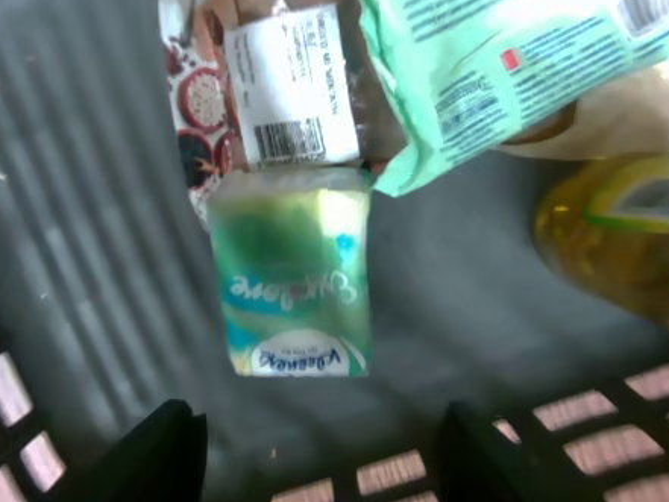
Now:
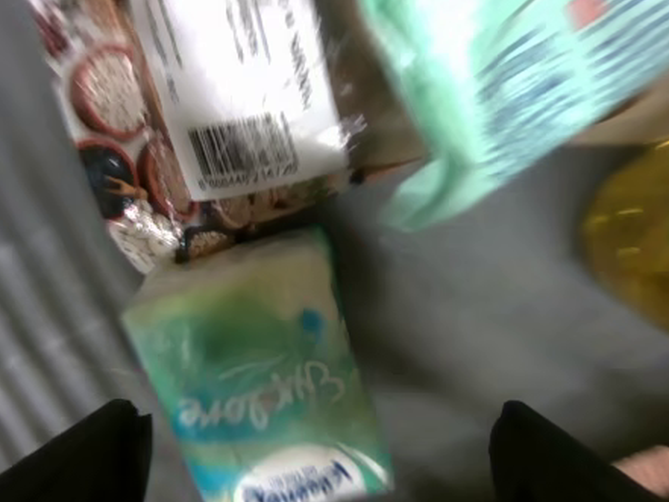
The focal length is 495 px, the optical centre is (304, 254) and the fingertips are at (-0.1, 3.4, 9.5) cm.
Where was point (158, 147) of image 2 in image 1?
[231, 139]
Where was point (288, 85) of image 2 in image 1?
[323, 99]
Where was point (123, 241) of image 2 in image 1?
[198, 205]
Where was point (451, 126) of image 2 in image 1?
[420, 124]
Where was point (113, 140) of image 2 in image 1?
[200, 132]
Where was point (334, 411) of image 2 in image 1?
[343, 311]
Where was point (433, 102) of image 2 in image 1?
[408, 109]
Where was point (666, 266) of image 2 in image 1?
[596, 241]
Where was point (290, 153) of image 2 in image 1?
[321, 145]
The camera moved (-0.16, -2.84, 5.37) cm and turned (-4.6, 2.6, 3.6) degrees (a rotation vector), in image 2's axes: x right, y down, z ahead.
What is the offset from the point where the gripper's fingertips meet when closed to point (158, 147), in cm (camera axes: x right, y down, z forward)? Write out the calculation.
Match in image 1: (231, 139)
Lens distortion: small
Without the rotation = (231, 139) rotated by (4.6, -2.6, -3.6) degrees = (197, 101)
Shift in y = 101 - 147 = -46 px
Pixels from centre = 101 - 254 = -153 px
Depth = (focal length · move down - pixels from centre · move ahead) / shift = (495 · (-2.84) - (-153) · 5.37) / (-46) = (-1405.8 - (-821.61)) / (-46) = -584.19 / (-46) = 12.7 cm
Right of the camera = (x - centre x) · depth / focal length = (158 - 304) · 12.7 / 495 = -3.7 cm
Down from the camera = (y - centre y) · depth / focal length = (147 - 254) · 12.7 / 495 = -2.7 cm
Offset = (right, down, depth) - fingertips = (-3.7, -2.7, 12.7) - (-0.1, 3.4, 9.5) = (-3.6, -6.1, 3.2) cm
Is that point where the fingertips would close? no
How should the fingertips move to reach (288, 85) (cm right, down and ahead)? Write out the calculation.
Match in image 1: (323, 99)
Lens distortion: small
Without the rotation = (323, 99) rotated by (4.6, -2.6, -3.6) degrees = (289, 54)
Shift in y = 54 - 85 = -31 px
Pixels from centre = 54 - 254 = -200 px
Depth = (focal length · move down - pixels from centre · move ahead) / shift = (495 · (-2.84) - (-200) · 5.37) / (-31) = (-1405.8 - (-1074)) / (-31) = -331.8 / (-31) = 10.7 cm
Right of the camera = (x - centre x) · depth / focal length = (288 - 304) · 10.7 / 495 = -0.3 cm
Down from the camera = (y - centre y) · depth / focal length = (85 - 254) · 10.7 / 495 = -3.7 cm
Offset = (right, down, depth) - fingertips = (-0.3, -3.7, 10.7) - (-0.1, 3.4, 9.5) = (-0.2, -7.1, 1.2) cm
Is that point where the fingertips would close? no
